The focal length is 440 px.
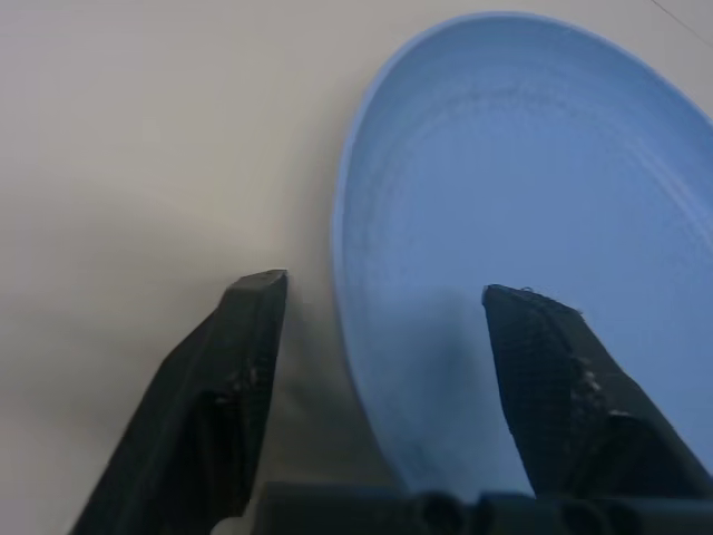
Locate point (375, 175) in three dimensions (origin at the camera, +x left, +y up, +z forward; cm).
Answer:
(-0.5, 2.6, 12.0)

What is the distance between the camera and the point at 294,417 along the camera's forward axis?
0.300ft

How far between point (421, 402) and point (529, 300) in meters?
0.035

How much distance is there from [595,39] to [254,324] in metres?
0.172

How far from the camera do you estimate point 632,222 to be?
17.2cm

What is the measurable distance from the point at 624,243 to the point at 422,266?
0.099 meters

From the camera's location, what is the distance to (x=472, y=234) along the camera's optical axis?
132 mm

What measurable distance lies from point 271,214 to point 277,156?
0.70 inches

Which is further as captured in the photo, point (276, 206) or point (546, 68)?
point (546, 68)

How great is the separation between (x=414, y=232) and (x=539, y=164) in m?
0.069

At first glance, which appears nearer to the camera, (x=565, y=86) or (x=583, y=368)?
(x=583, y=368)

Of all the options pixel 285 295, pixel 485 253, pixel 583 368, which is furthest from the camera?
pixel 485 253

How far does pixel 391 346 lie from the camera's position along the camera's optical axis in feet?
0.348

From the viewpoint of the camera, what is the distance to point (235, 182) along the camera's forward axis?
109 millimetres

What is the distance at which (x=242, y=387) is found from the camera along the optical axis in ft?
0.214

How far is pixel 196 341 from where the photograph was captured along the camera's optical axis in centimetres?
7.2

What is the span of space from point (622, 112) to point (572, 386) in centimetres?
15.5

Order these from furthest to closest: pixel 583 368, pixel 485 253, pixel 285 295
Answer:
pixel 485 253 → pixel 285 295 → pixel 583 368

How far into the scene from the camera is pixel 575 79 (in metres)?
0.168

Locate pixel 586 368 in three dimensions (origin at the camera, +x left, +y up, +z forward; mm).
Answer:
(-36, -16, 68)

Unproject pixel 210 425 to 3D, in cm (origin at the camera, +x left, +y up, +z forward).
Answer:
(2.2, -2.3, 6.4)

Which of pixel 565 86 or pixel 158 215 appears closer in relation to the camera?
pixel 158 215

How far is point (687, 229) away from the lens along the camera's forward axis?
0.585ft
